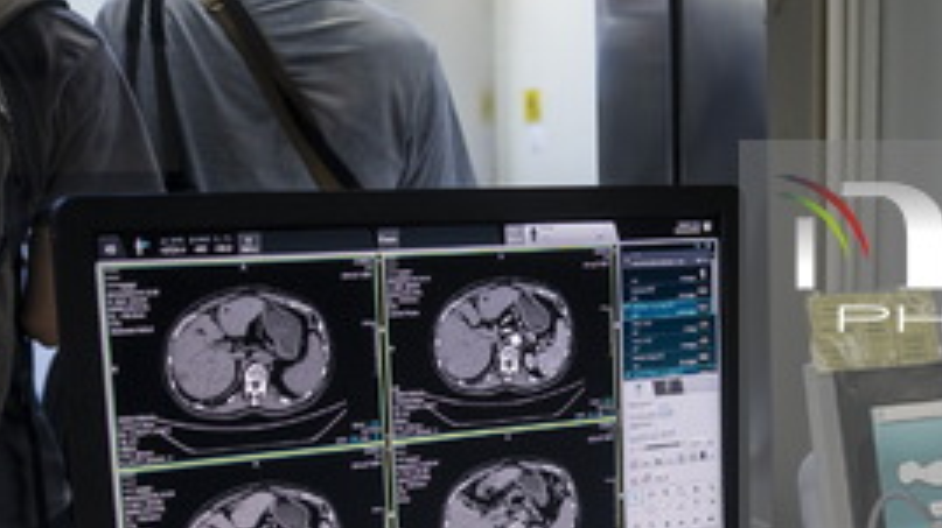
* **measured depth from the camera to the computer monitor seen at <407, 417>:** 171 cm.
